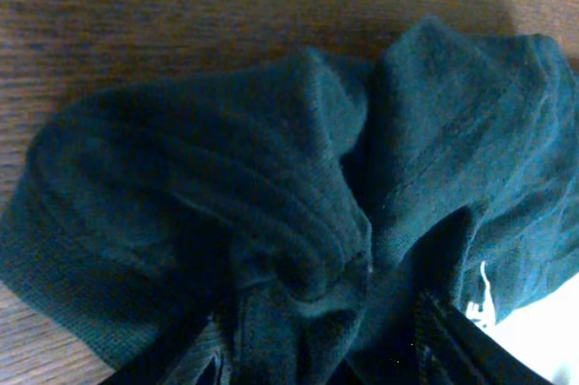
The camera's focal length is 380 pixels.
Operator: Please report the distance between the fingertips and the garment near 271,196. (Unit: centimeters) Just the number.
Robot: 4.5
